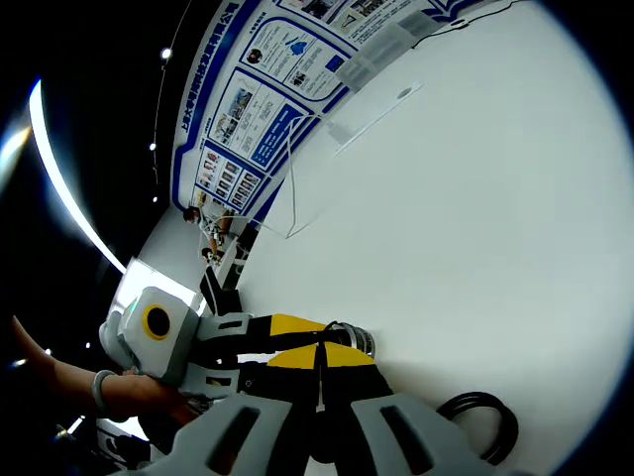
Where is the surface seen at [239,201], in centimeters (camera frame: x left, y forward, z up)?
(141.8, 340.4, 75.4)

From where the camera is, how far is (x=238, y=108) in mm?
1948

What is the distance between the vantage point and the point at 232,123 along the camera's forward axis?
6.996 feet

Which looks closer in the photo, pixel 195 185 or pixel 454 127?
pixel 454 127

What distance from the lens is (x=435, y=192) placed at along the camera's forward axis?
15.3 centimetres

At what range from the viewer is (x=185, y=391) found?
4.29 inches

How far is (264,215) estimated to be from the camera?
3.599 metres

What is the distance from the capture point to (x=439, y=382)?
3.18 inches

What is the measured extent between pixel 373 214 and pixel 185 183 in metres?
4.144

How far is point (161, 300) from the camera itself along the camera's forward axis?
0.131 meters

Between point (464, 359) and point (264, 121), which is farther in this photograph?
point (264, 121)

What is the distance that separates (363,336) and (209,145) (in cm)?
321.8

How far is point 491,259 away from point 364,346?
97mm

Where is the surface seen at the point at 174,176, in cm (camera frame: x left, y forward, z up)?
(275.6, 310.6, 130.5)

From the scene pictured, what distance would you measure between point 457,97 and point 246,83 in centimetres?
236.3

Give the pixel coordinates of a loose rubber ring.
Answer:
(480, 416)

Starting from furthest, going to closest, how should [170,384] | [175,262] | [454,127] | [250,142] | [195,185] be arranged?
[175,262], [195,185], [250,142], [454,127], [170,384]

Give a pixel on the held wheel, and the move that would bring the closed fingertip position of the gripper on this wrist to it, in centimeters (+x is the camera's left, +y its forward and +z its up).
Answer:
[355, 340], offset (-1.8, -0.1, 0.0)

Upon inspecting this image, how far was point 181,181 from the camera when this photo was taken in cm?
321.1
